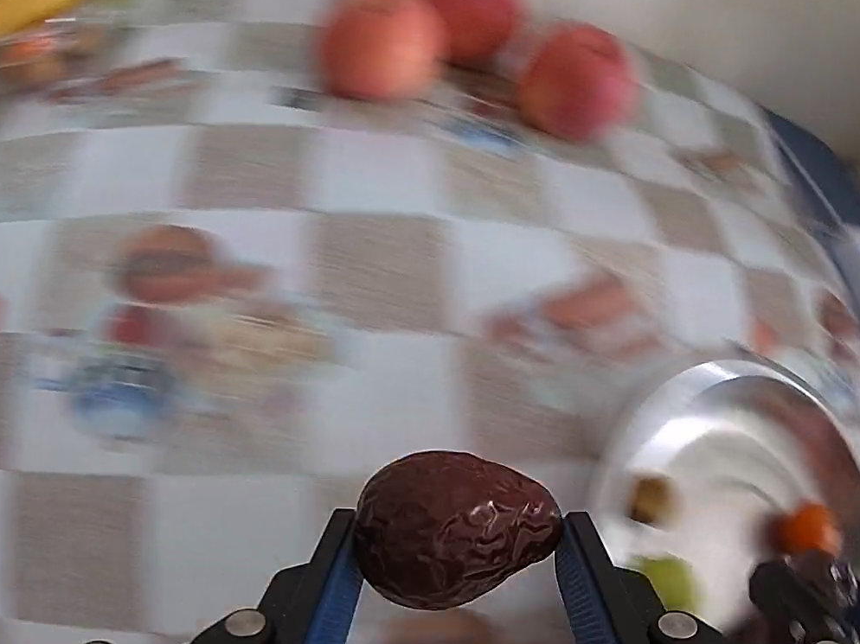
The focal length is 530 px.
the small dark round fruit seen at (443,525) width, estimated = 4 cm
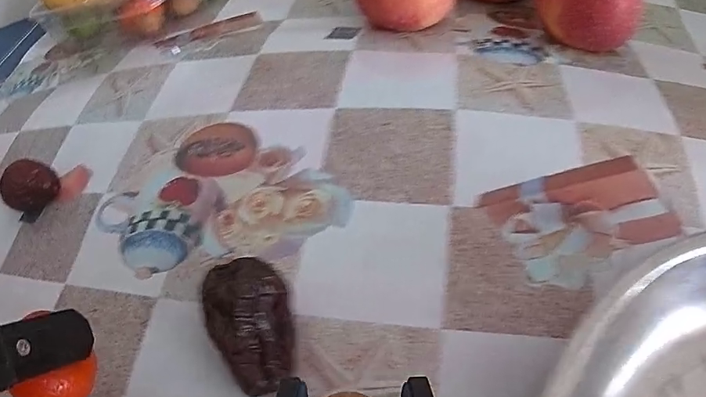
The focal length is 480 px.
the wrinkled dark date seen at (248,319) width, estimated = 3 cm
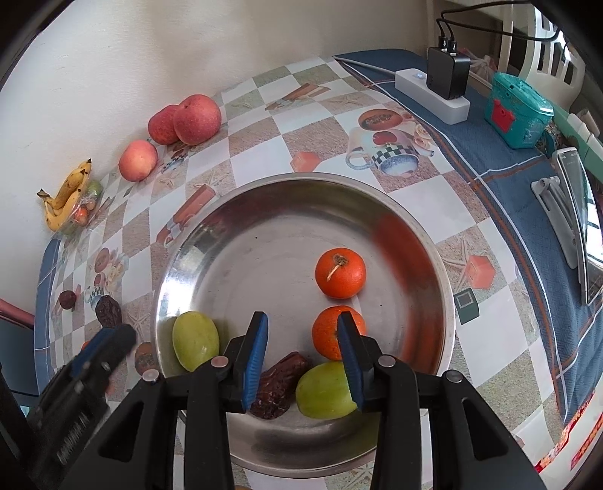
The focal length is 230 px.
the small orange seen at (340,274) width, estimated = 3 cm
